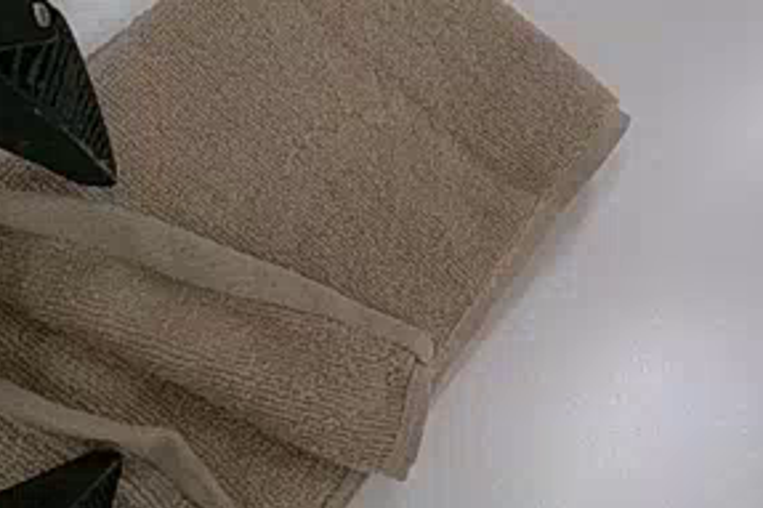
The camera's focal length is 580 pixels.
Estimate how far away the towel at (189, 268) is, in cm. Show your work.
True span ≈ 16.8 cm
Endpoints: (15, 158), (426, 418)
Apparent span = √((426 − 15)² + (418 − 158)²) = 486 px
Distance = focal length × true span ÷ apparent span = 580 × 16.8 ÷ 486 = 20.0 cm
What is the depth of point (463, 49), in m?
0.248
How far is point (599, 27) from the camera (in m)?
0.303
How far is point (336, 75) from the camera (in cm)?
24.2
